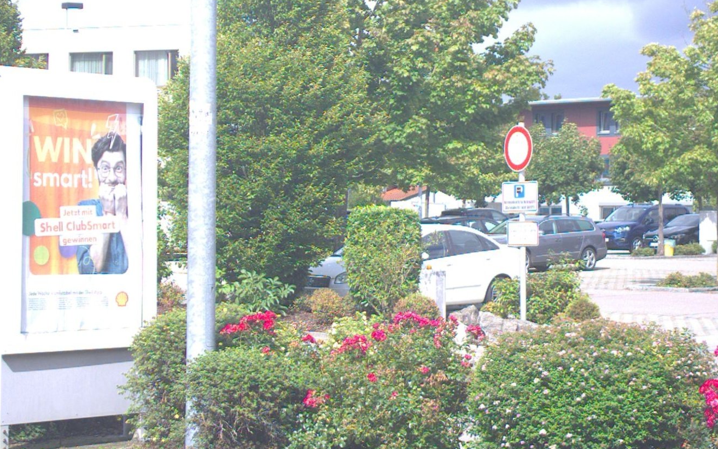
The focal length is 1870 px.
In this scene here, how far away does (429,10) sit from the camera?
30980mm

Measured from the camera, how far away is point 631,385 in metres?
10.2

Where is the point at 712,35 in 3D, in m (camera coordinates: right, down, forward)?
(7.33, -3.89, 38.98)

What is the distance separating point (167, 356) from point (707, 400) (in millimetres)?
3943

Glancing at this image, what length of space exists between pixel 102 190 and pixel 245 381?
2659 mm

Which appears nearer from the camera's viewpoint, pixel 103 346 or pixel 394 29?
pixel 103 346

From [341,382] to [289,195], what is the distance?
14.8 meters

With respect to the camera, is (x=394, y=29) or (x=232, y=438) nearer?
(x=232, y=438)

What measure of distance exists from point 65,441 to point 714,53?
26.7 m

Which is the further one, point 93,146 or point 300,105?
point 300,105

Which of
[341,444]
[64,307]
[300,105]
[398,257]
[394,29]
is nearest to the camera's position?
[341,444]

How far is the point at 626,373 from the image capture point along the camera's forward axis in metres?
10.2

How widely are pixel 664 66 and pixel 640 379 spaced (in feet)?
101

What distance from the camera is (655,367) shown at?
1031cm

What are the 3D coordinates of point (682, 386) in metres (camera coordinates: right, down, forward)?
(1.77, 0.88, 10.26)

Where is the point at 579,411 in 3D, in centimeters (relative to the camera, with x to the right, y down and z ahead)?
(120, 101, 1017)

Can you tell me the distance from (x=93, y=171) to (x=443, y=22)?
18.8 m

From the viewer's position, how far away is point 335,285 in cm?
2860

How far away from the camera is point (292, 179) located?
26.5m

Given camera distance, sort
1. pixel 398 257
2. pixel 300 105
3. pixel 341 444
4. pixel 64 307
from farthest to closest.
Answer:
1. pixel 300 105
2. pixel 398 257
3. pixel 64 307
4. pixel 341 444

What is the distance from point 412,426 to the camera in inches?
425

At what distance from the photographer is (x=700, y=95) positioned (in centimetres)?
3782

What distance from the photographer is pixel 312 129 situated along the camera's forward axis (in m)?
26.4
